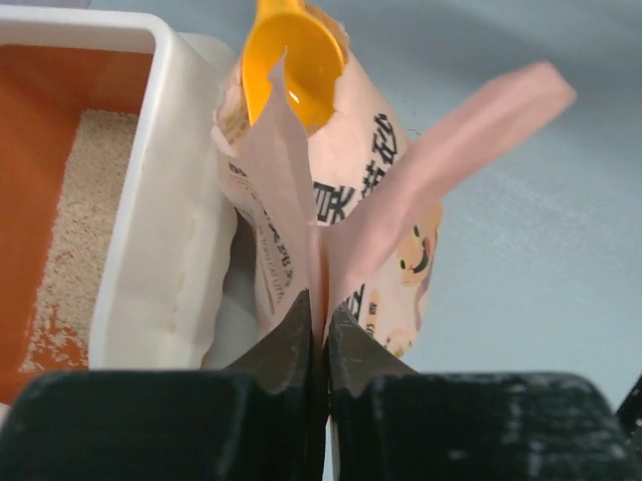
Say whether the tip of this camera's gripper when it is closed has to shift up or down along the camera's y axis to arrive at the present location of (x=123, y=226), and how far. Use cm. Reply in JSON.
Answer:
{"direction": "up", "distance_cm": 2.8}

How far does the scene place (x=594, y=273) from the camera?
33.8cm

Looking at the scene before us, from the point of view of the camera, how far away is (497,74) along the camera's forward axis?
37.0 cm

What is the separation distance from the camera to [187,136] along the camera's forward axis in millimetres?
272

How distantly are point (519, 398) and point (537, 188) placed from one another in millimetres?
372

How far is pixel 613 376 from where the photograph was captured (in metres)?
0.327

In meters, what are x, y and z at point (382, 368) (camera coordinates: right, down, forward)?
(0.012, 0.025, 0.078)

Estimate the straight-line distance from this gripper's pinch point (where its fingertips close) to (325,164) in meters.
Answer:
0.057

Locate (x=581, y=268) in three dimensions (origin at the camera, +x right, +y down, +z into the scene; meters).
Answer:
(0.225, 0.021, 0.340)

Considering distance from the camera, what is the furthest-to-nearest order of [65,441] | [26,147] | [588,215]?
[26,147] > [588,215] > [65,441]

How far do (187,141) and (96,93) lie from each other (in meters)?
0.213

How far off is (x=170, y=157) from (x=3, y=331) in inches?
12.31

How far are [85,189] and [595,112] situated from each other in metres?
0.523

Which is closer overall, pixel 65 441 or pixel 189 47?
pixel 65 441

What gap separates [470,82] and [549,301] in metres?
0.216

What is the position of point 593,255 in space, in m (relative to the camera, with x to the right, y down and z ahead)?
(0.235, 0.010, 0.339)

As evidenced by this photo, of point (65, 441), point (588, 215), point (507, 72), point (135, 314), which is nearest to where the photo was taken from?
point (65, 441)

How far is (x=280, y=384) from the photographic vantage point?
0.066 metres

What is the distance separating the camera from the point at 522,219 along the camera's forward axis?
354 mm

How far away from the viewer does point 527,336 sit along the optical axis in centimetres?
34.2

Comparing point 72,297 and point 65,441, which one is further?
point 72,297

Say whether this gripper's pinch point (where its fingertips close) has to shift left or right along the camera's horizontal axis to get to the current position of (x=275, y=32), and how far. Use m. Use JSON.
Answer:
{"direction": "left", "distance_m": 0.023}

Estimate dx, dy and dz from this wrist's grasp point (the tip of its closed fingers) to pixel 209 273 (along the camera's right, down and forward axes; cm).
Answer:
(-8.3, 0.4, 14.0)

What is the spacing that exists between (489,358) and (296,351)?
31.0 cm

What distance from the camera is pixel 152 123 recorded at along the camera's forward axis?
0.245 metres

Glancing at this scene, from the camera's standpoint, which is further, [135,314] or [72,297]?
[72,297]

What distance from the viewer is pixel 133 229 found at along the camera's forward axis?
24.4cm
